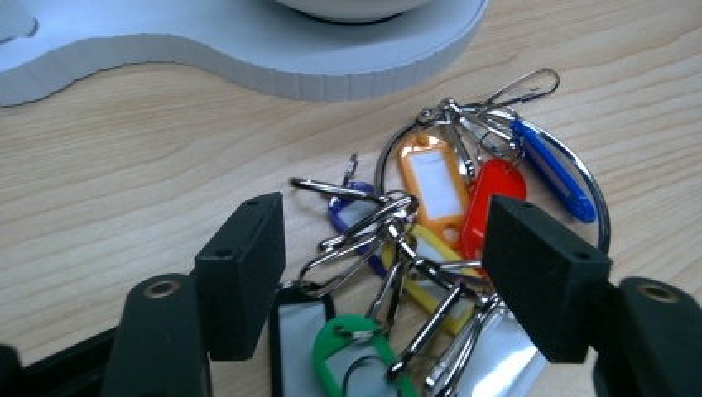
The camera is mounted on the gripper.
orange tag pixel: (x=432, y=182)
the surface at (x=67, y=253) depth: 12.2 centimetres.
Euclidean the surface at (x=297, y=65)–the surface at (x=65, y=187): 9.8 centimetres.
